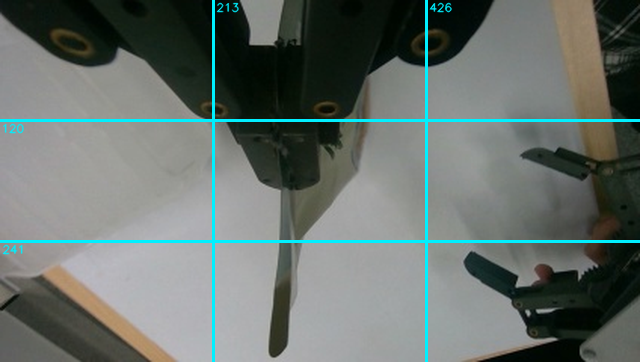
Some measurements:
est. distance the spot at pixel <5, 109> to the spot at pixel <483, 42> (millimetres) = 382
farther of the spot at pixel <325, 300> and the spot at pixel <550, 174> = spot at pixel <325, 300>
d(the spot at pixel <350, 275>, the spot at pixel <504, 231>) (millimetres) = 152
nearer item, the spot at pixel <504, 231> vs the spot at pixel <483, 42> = spot at pixel <483, 42>
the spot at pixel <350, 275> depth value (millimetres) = 337
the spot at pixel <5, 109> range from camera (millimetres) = 272
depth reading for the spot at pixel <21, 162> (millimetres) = 297
